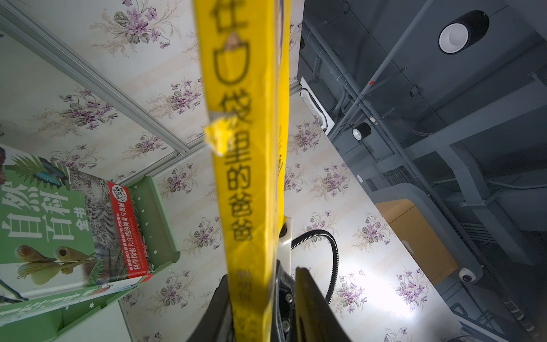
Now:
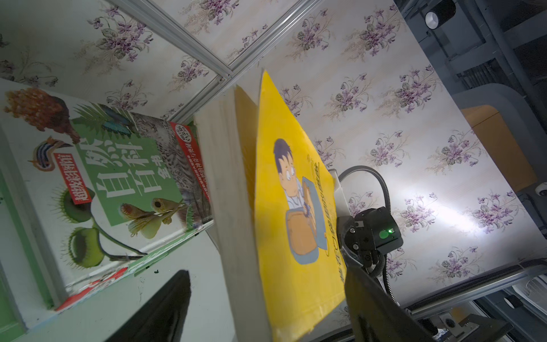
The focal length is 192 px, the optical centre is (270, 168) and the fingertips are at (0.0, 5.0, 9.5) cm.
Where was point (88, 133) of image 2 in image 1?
[16, 179]
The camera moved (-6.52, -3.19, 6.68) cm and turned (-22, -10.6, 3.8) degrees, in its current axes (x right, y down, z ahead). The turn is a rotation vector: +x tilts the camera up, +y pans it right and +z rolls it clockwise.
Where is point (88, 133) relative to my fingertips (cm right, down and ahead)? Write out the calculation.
In image 1: (16, 179)
Lens distortion: small, but non-square pixels can throw off triangulation
Depth ≈ 19.9 cm
Right of the camera ≈ -18.9 cm
Down from the camera ≈ -3.4 cm
Offset = (right, down, depth) − fingertips = (-18.9, -3.4, 19.9) − (0.0, 5.0, 9.5) = (-18.9, -8.4, 10.4) cm
Between the fingers? no
